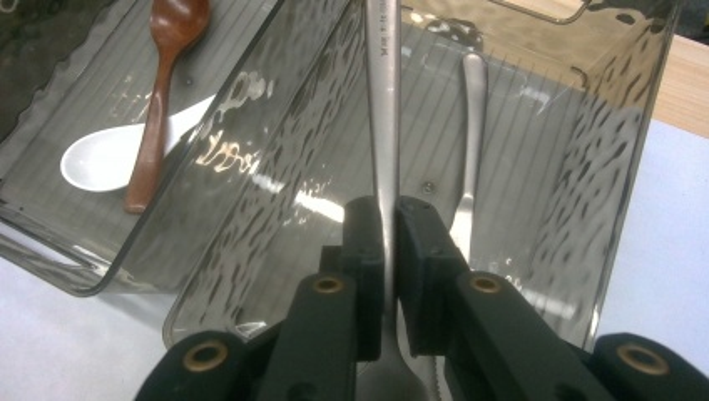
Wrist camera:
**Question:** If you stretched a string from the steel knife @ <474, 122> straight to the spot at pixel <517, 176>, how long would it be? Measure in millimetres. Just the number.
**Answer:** 45

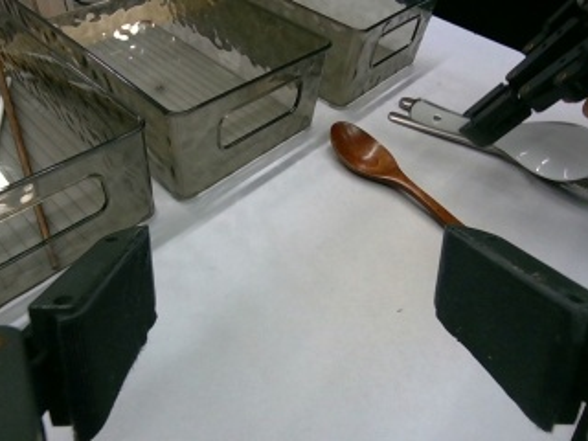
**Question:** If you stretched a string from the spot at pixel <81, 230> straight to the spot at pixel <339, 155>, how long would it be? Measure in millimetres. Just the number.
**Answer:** 199

